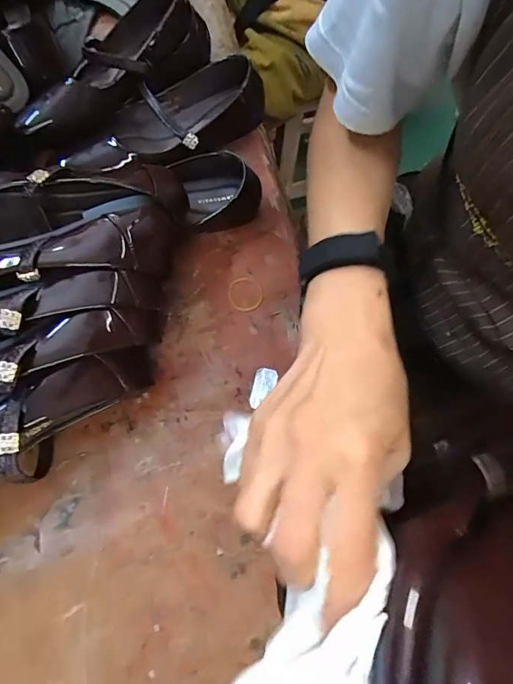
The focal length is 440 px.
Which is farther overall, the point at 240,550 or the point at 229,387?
the point at 229,387

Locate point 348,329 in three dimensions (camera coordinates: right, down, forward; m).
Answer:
(0.050, -0.007, 0.240)

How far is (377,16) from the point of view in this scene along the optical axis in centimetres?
23.1

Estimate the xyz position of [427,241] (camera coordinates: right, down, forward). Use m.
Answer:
(0.147, -0.087, 0.374)

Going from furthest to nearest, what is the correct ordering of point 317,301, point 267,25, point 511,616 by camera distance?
point 267,25 > point 317,301 > point 511,616

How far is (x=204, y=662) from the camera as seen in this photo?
32.8 cm

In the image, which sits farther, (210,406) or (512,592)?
(210,406)

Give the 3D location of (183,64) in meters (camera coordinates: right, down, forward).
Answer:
(-0.086, -0.326, 0.491)

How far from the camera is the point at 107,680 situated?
320 mm

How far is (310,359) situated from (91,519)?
240 millimetres

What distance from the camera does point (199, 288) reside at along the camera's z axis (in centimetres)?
43.2

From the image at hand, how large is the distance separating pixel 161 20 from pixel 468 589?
0.558 meters

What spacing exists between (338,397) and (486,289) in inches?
7.25

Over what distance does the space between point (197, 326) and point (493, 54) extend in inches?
11.80

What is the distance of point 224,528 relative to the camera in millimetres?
360

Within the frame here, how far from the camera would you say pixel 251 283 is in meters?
0.437

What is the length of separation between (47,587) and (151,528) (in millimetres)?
86

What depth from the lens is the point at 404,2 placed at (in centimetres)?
21.9

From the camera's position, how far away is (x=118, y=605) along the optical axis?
13.21 inches

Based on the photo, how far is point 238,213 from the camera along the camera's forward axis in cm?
44.2

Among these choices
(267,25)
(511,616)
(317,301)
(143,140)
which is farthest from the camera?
(267,25)

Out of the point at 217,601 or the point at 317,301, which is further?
the point at 217,601

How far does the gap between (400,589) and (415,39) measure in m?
0.274
